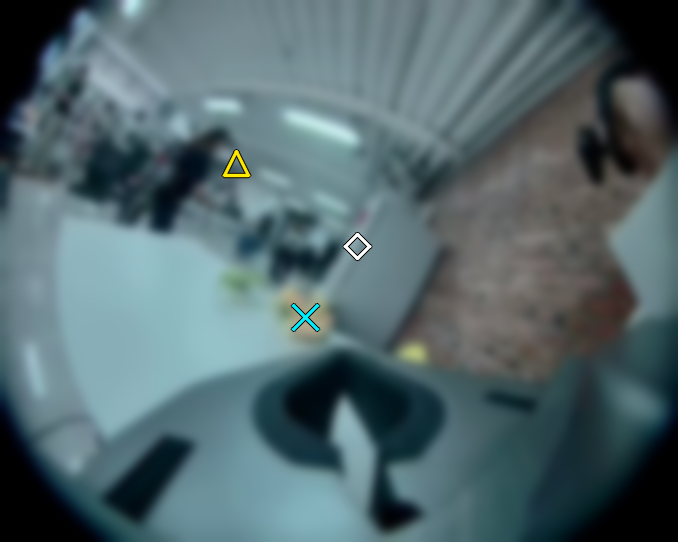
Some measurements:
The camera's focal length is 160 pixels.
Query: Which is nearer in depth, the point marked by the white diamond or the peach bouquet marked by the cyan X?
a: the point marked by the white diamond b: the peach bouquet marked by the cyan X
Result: b
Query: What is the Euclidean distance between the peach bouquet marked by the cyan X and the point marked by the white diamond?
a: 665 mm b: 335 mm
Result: a
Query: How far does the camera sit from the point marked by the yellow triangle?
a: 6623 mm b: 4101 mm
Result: b
